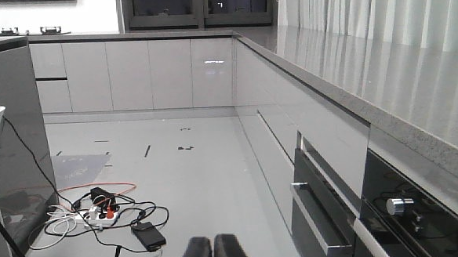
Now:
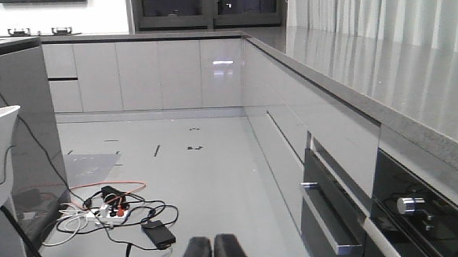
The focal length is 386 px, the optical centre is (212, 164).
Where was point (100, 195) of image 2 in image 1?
[89, 197]
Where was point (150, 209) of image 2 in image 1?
[140, 211]
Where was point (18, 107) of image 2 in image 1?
[3, 108]
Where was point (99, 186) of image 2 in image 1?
[88, 188]
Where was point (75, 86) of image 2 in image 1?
[64, 86]
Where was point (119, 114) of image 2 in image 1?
[109, 115]
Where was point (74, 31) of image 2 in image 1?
[63, 31]
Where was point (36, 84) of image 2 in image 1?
[23, 84]
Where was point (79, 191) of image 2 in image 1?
[68, 193]
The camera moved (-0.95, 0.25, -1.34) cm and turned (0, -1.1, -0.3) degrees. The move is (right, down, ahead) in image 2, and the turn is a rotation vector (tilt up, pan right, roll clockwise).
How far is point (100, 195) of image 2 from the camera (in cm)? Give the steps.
Same point in image 1: (89, 197)
Lens distortion: small
With the camera's turn undone = (89, 197) rotated by (0, 1.1, 0.3) degrees = (97, 196)
Disparity in x = 97 - 100 = -3 px, too small to triangulate
Depth by eye ~ 229.6 cm
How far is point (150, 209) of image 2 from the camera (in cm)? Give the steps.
Same point in image 1: (140, 211)
Lens distortion: small
With the camera's turn undone = (140, 211) rotated by (0, 1.1, 0.3) degrees = (147, 210)
Disparity in x = 147 - 150 = -3 px, too small to triangulate
Depth by eye ~ 214.7 cm
